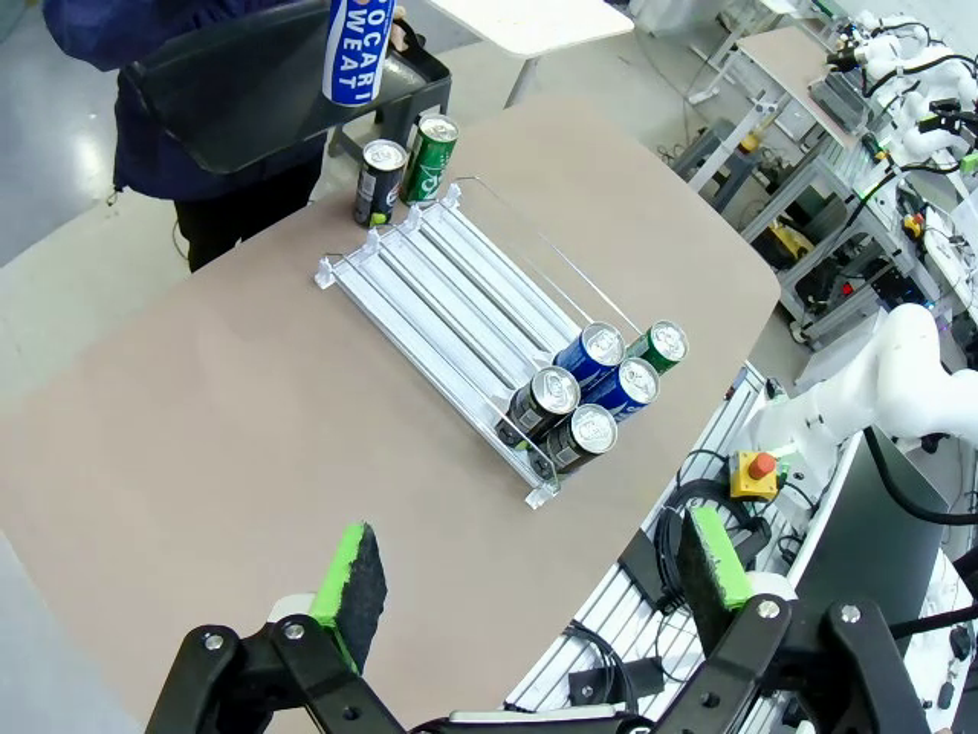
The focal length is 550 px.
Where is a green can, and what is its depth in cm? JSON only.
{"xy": [663, 344], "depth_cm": 59.4}
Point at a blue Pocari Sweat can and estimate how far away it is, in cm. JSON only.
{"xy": [630, 389], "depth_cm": 55.4}
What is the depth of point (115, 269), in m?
1.440
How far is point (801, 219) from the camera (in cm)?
250.4
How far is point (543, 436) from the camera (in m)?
0.589
